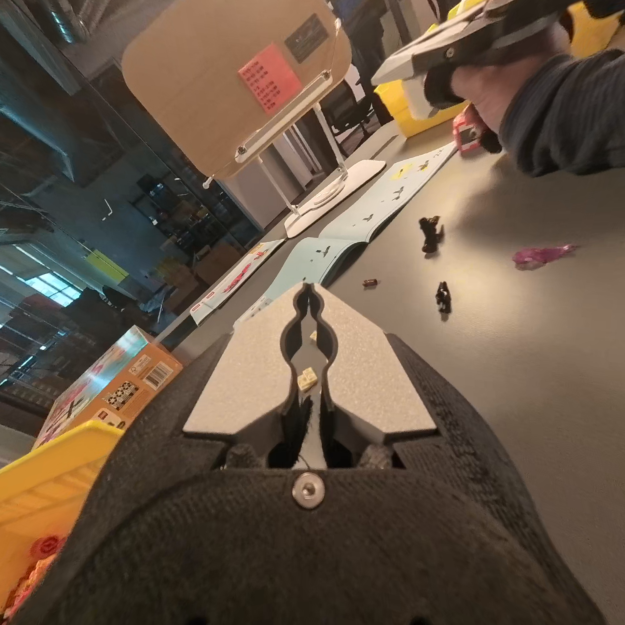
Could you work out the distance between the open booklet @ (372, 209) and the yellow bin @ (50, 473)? 42cm
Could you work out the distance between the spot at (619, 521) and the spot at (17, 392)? 402cm
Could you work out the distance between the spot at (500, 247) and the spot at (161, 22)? 59cm
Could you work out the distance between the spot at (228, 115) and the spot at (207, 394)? 53cm
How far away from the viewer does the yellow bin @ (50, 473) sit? 19cm
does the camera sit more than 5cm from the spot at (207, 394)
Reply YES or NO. YES
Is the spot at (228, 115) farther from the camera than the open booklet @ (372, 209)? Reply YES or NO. YES
